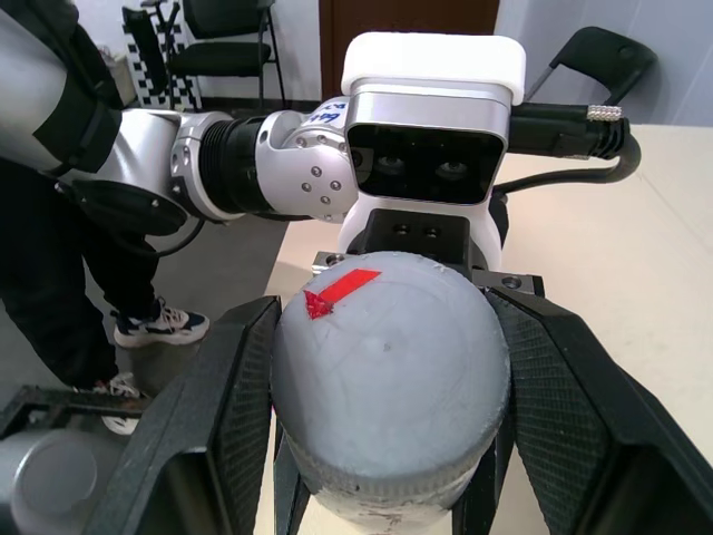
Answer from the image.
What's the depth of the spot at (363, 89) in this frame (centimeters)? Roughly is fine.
11 centimeters
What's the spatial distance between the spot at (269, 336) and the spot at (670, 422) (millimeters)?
67 millimeters
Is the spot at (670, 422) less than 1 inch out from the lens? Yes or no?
No
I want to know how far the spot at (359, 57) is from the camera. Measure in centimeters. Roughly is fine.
11 centimeters
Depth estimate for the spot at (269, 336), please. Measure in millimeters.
88 millimeters
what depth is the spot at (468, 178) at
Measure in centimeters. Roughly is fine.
13 centimeters
